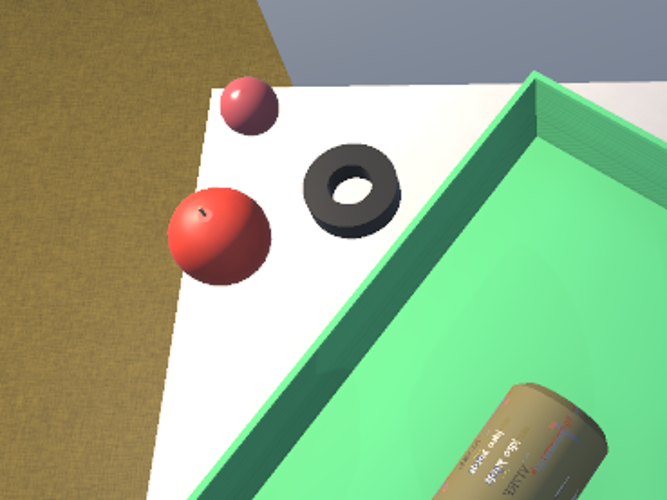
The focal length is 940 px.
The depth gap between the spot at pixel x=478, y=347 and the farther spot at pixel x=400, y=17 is 29 centimeters.
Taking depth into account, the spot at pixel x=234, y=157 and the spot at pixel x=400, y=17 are 27 centimeters apart.
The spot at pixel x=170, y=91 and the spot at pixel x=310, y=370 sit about 125 centimeters from each other.
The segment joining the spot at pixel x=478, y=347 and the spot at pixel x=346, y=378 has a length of 9 centimeters.
